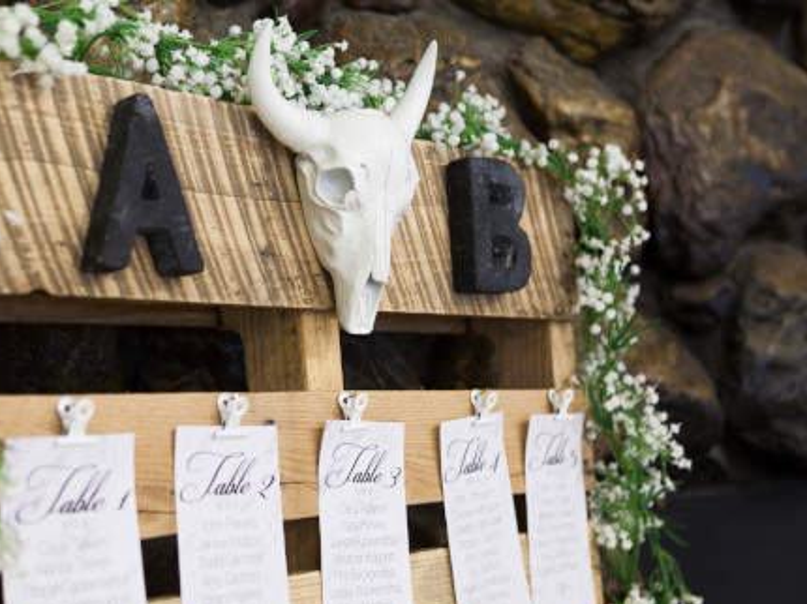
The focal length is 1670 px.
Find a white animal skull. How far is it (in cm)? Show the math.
Pixel: (350, 179)
Edge pixels: (267, 29), (368, 332)
Size in the image = √((368 - 267)² + (332 - 29)²) = 319 px
Actual size ≈ 36.0 cm
Distance from the camera = focal length × actual size / size in the image = 1670 × 36.0 / 319 = 188.5 cm
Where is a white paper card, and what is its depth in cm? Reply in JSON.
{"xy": [233, 573], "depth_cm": 180.5}
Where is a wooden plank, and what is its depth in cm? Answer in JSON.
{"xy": [220, 209], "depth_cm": 182.7}
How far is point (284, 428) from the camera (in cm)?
187.5
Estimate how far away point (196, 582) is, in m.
1.777
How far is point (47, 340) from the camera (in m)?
2.010
